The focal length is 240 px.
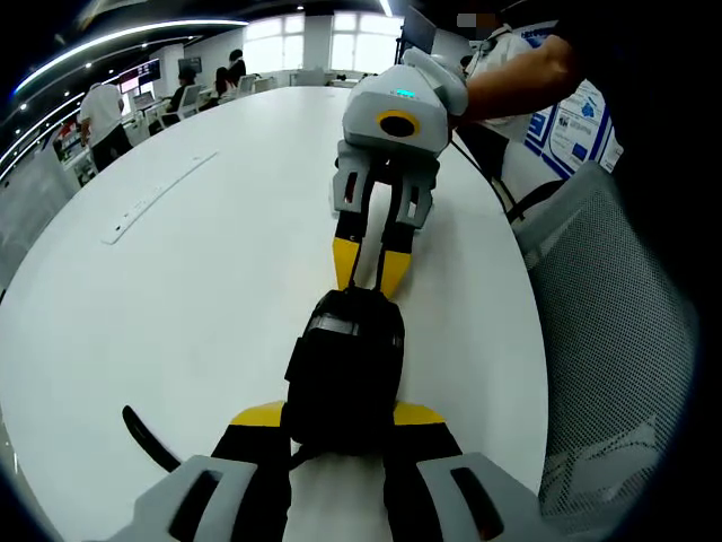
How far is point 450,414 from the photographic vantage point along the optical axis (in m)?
0.143

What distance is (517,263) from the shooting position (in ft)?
0.802

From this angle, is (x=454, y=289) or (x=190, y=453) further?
(x=454, y=289)

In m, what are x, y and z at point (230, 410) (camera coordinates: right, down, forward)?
(-0.081, 0.085, 0.135)

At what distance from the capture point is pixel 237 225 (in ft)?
0.808

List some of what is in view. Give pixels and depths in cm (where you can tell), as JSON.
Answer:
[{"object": "mesh chair", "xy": [614, 339]}, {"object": "case", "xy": [344, 370], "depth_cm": 8.9}]

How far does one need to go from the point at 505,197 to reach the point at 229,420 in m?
2.786

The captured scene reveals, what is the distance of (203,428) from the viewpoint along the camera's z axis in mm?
123

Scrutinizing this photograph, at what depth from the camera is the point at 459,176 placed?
0.375 metres

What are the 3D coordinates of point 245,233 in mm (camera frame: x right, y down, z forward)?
(-113, -59, 239)

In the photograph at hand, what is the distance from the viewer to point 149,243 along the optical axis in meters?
0.225

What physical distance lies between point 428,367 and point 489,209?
0.938 ft

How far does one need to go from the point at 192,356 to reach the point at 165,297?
76 millimetres

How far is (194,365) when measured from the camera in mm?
151

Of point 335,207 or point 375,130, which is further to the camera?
point 335,207

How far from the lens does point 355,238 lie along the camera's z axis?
7.39 inches

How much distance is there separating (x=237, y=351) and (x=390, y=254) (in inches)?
5.60
